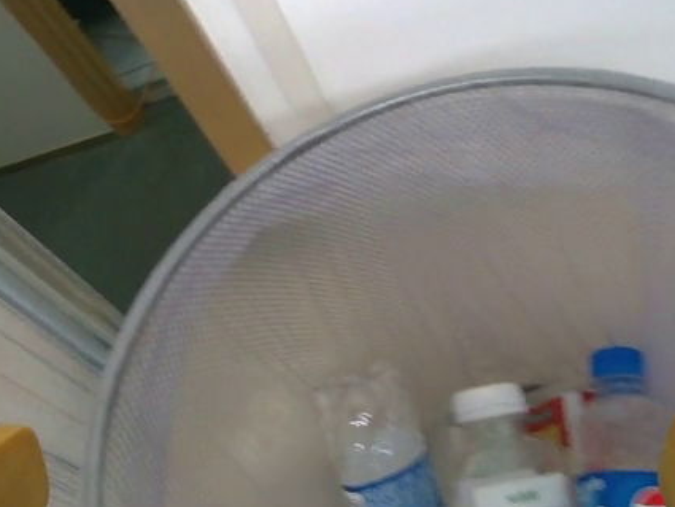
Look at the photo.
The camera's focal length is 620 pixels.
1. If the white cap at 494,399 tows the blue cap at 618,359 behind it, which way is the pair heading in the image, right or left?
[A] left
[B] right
A
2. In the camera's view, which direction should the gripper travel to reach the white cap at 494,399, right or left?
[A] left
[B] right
B
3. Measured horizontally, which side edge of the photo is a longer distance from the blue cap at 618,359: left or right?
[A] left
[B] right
A
